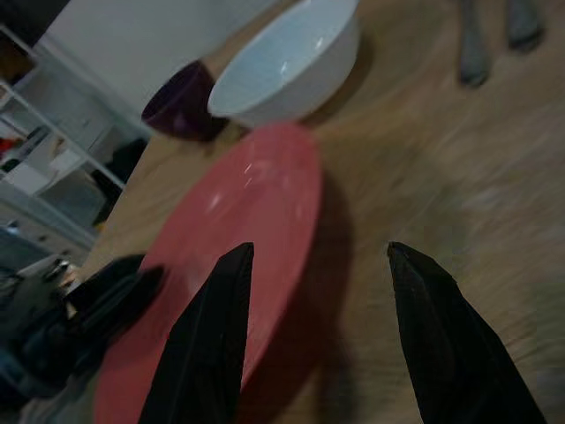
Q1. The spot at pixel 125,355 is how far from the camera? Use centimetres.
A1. 23

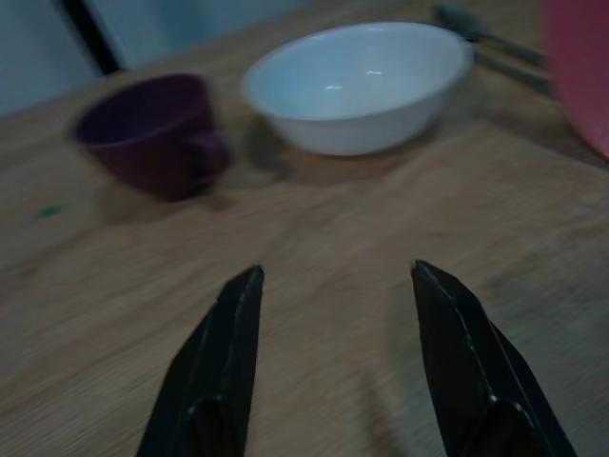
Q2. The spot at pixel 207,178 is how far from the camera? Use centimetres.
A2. 26

